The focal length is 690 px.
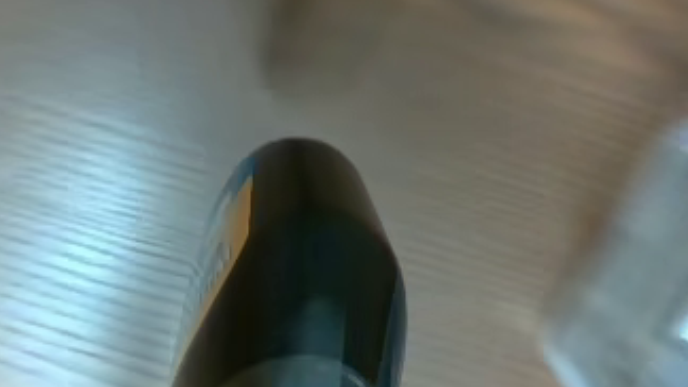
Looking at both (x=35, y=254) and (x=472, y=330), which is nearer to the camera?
(x=35, y=254)

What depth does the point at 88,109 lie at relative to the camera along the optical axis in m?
0.232

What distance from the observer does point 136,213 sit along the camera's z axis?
24.8 centimetres

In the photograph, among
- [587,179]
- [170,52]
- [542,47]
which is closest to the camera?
[170,52]

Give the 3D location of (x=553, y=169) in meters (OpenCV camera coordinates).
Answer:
(0.079, -0.009, 0.272)

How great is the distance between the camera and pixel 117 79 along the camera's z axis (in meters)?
0.230

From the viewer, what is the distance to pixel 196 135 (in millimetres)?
242

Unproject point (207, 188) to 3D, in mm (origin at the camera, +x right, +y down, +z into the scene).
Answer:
(-50, -2, 250)

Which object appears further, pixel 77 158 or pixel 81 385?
pixel 81 385

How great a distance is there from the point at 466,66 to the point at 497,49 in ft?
0.041

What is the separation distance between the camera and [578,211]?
281 millimetres

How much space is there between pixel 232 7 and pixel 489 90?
0.317 ft

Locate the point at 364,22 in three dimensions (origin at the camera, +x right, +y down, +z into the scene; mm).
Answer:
(6, -58, 239)

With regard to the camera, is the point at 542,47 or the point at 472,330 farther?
the point at 472,330

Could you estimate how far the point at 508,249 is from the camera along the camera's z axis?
282 millimetres

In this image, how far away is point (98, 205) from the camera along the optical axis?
0.802 ft

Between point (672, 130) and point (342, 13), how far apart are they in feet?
0.446

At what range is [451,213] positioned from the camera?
0.890 feet

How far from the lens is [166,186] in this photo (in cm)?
24.7

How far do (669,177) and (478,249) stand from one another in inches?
2.99

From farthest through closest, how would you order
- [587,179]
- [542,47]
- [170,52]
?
[587,179]
[542,47]
[170,52]

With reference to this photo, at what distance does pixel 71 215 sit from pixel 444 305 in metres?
0.151
